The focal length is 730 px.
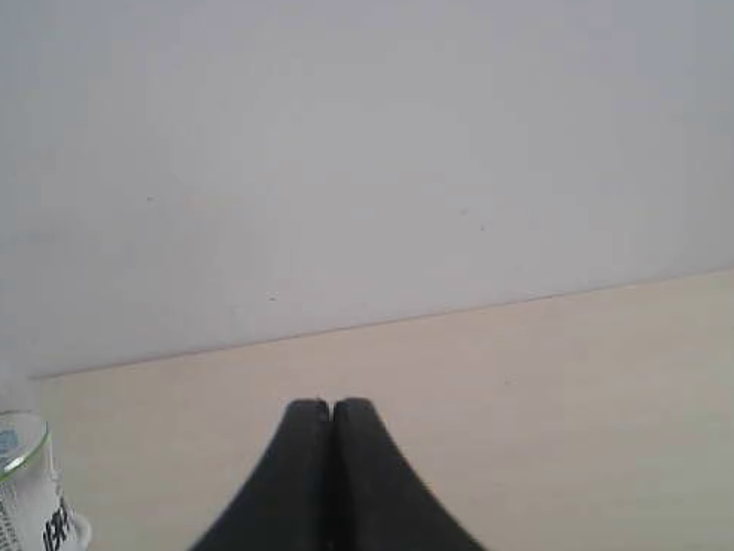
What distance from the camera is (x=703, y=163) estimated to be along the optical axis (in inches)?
26.33

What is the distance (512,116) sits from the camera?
2.109 ft

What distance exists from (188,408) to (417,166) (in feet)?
0.97

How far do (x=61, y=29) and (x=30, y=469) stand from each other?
0.41m

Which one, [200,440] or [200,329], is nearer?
[200,440]

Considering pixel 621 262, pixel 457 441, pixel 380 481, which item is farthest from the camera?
pixel 621 262

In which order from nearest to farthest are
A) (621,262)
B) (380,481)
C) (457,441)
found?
1. (380,481)
2. (457,441)
3. (621,262)

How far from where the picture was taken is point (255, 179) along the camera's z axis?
660mm

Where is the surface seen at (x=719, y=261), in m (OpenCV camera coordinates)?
(0.331, -0.014, 0.718)

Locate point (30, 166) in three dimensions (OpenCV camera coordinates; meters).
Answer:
(-0.304, -0.099, 0.647)

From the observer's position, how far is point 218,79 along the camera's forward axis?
24.24 inches

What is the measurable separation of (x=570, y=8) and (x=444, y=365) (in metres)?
0.31

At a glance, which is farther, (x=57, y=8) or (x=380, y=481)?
(x=57, y=8)

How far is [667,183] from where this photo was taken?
0.68 meters

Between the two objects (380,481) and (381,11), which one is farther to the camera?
(381,11)

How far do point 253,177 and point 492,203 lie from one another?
0.720 feet

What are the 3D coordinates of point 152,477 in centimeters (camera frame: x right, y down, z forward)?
(-16.1, 15.1, 55.1)

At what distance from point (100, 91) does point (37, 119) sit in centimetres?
6.4

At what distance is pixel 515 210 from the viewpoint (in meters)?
0.69

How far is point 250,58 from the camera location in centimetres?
60.8

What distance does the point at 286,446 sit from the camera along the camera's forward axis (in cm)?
9.9

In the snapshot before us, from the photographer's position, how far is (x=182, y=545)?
0.48 metres

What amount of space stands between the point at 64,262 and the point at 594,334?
492 millimetres
